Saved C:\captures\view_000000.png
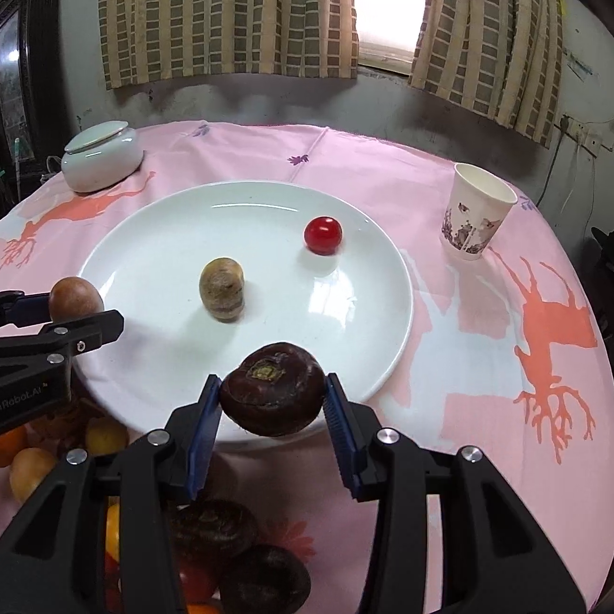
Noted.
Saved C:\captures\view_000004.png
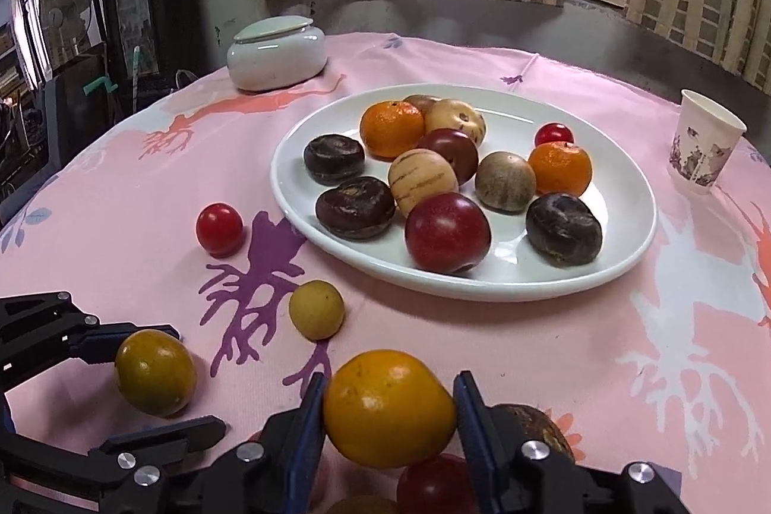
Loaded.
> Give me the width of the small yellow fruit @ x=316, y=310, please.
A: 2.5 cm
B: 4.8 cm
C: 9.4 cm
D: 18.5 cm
A
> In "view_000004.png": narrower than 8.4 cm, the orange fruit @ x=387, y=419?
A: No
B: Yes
B
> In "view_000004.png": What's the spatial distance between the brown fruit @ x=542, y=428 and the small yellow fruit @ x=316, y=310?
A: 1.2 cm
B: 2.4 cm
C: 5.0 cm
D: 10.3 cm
D
